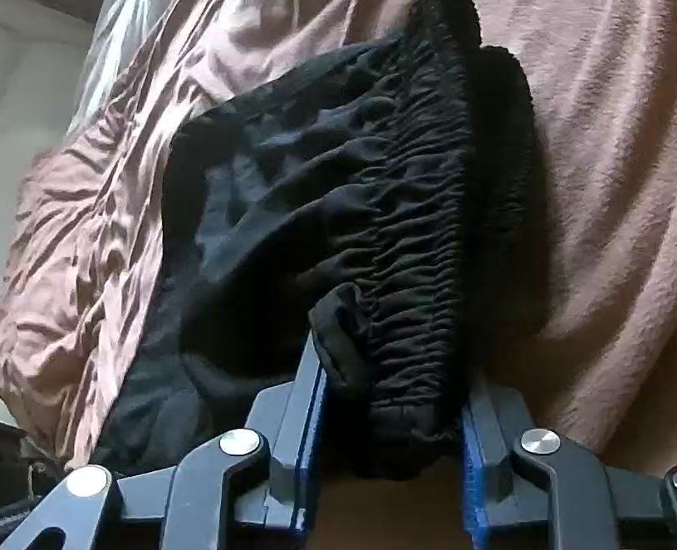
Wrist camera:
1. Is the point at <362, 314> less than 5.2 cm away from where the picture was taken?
Nope.
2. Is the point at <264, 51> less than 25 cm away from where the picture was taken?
Nope.
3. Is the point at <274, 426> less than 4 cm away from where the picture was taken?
Nope.
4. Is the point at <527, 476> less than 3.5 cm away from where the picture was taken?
Nope.
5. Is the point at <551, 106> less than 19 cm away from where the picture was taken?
Yep.
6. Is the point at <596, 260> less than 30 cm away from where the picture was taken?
Yep.
